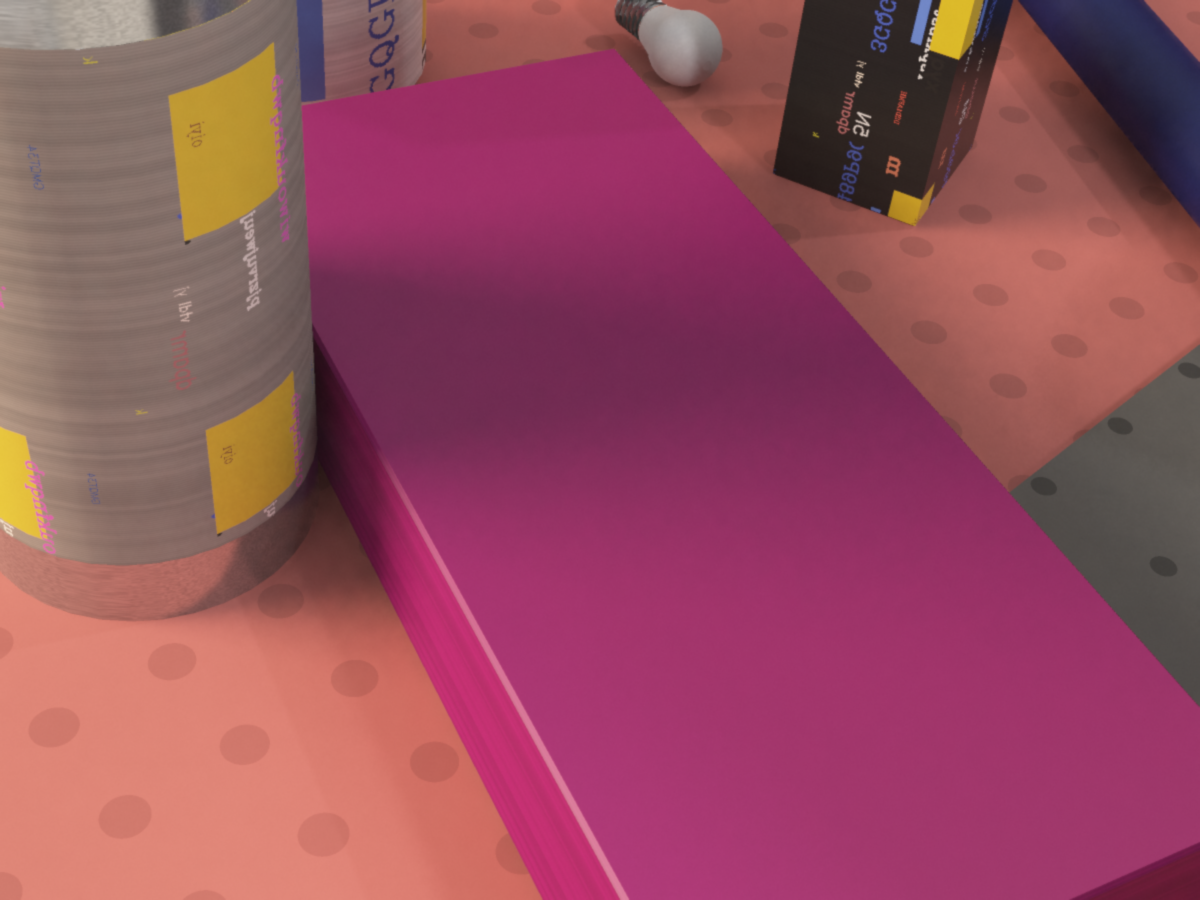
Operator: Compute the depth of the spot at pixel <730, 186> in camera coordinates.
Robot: Roughly 352 millimeters.
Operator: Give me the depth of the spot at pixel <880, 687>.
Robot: Roughly 258 millimeters.
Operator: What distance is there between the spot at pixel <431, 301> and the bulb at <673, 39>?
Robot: Roughly 146 millimeters.
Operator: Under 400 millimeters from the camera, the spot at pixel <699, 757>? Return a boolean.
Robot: True
